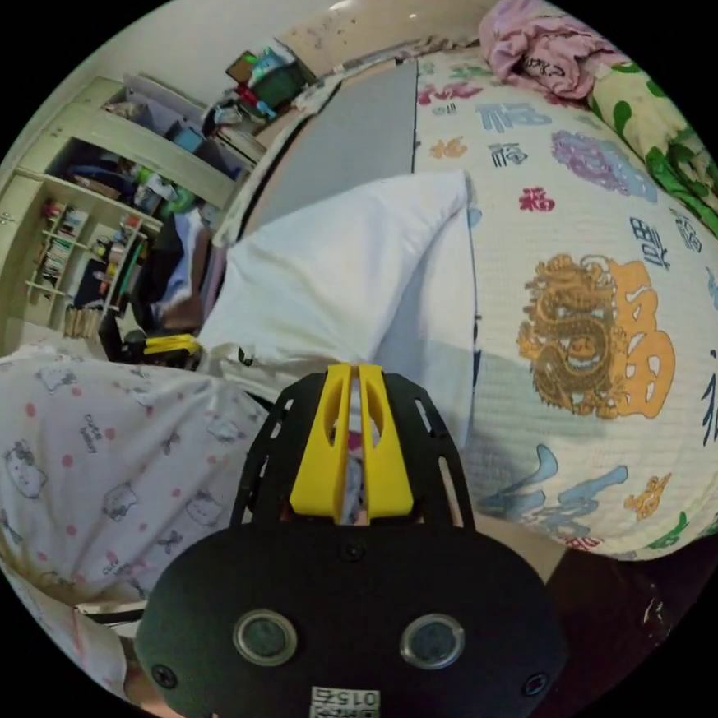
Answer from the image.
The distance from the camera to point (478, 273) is 26.4cm.
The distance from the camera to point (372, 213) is 34.9cm.
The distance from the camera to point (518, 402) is 21.6cm.
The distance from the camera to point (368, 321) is 31.0cm.
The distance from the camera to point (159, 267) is 47.9cm.
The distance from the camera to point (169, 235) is 51.4cm.
